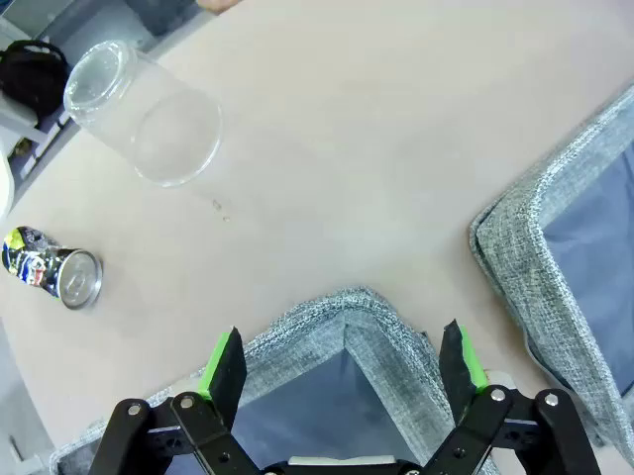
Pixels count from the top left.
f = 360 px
So how far away from us is the point at <287, 389> in this picture, in millimeters? Use a full sentence.
=> In this image, the depth of the point at <287, 389> is roughly 232 millimetres.
I want to know how far the point at <254, 325> is from the camera. I need it in millimeters. Use a full sentence.
=> Looking through the camera, the point at <254, 325> is about 246 millimetres away.
Depth of the point at <238, 50> from the viewer, in millimeters? Use a full sentence.
=> As far as I can tell, the point at <238, 50> is 275 millimetres from the camera.
From where this photo was taken, how far away is the point at <437, 127>, in millimeters? Use a full sentence.
=> The z-distance from the camera to the point at <437, 127> is 242 millimetres.
distance camera the point at <432, 55>
I need it in millimeters. Use a full sentence.
=> The distance from the camera to the point at <432, 55> is 248 millimetres.
quick q: the point at <339, 20> under 200 millimetres from the cam?
=> No.
How much distance separates the camera from the point at <451, 259>, in millimeters? Use a full sentence.
=> The point at <451, 259> lies at roughly 231 millimetres from the camera.
